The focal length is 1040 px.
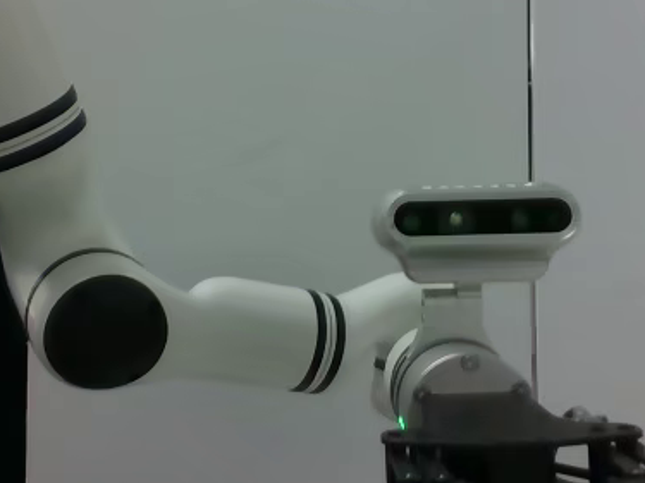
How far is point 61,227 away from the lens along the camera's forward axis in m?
0.520

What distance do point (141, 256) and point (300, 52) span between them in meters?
0.202

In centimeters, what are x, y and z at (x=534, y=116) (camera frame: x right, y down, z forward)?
(15.8, -9.4, 77.9)

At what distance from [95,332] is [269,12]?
370 mm

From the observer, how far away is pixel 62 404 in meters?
0.828

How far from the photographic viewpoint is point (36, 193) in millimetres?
508

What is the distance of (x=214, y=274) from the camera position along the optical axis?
0.809 meters

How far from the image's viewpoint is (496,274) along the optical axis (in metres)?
0.522

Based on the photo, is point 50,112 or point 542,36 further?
point 542,36

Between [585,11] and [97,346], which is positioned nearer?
[97,346]

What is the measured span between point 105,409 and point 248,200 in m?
0.200

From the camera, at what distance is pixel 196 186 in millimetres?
807

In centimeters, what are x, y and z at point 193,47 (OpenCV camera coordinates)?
(-10.1, -15.2, 80.4)

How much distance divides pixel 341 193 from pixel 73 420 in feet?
0.911

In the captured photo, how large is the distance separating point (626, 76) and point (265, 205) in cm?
28.5

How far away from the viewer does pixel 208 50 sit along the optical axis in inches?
31.60

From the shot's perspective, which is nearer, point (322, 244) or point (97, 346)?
point (97, 346)

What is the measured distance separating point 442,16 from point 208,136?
20.1 centimetres

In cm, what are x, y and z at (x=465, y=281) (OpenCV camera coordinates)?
(7.1, 2.0, 52.2)

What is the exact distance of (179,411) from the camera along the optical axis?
0.816 meters

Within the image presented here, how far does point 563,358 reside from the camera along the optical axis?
78.0cm
